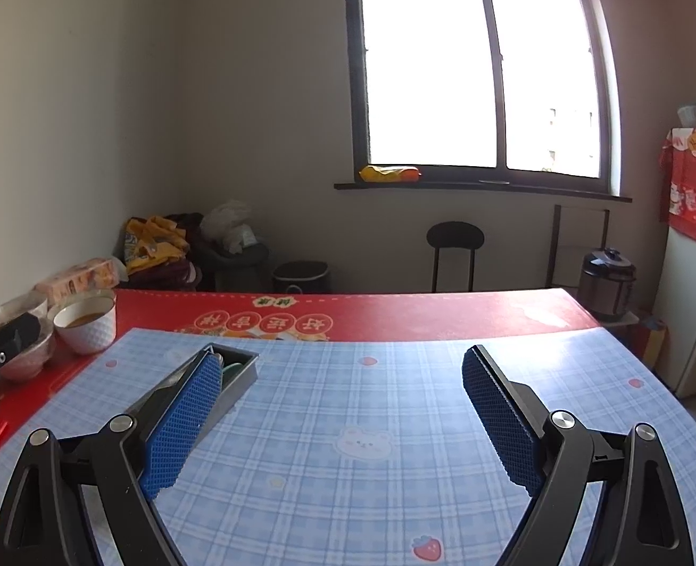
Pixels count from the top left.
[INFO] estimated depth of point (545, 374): 42.4 cm.
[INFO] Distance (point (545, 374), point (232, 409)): 45.5 cm.
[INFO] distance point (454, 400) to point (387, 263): 107.6 cm.
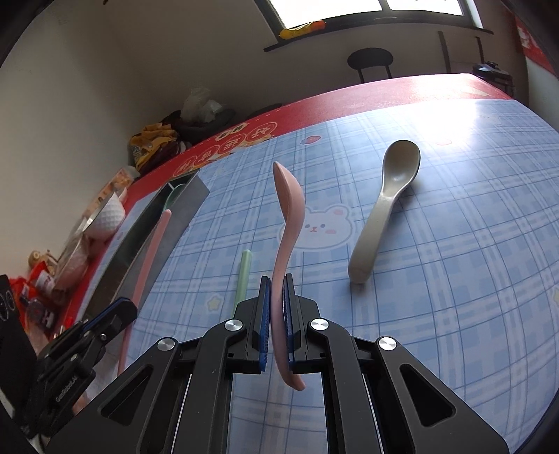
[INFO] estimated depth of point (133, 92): 88.7 cm.
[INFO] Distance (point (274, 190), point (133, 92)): 134.4 cm.
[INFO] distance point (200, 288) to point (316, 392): 13.9 cm.
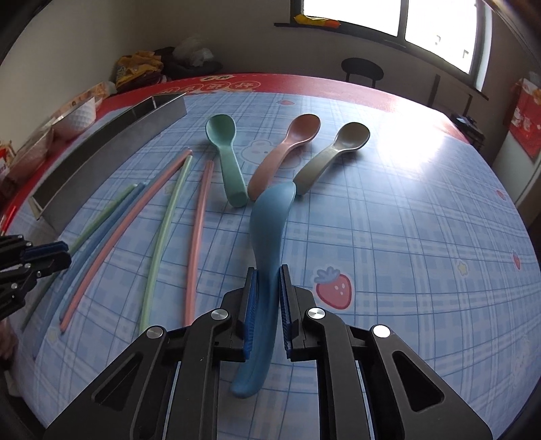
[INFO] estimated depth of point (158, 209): 16.9 cm.
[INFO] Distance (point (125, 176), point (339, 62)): 125.7 cm.
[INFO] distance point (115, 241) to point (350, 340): 18.3 cm.
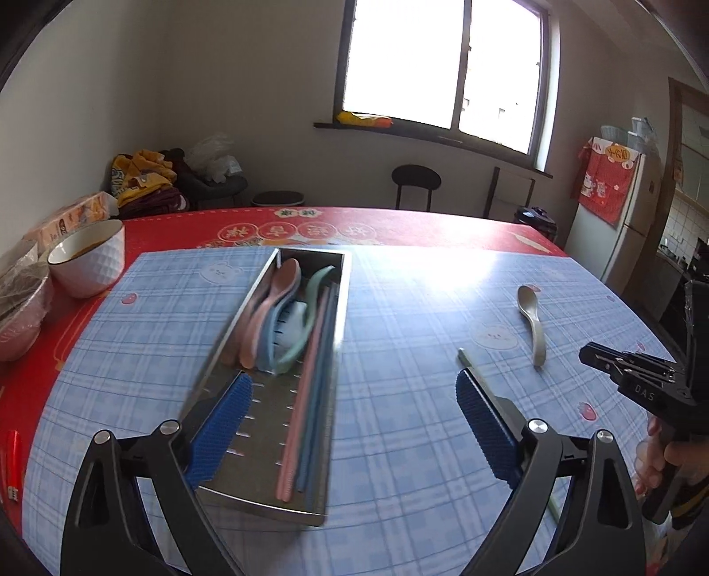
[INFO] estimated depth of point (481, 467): 15.8 cm.
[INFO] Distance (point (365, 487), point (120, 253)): 42.3 cm.
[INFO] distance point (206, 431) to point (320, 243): 39.4 cm.
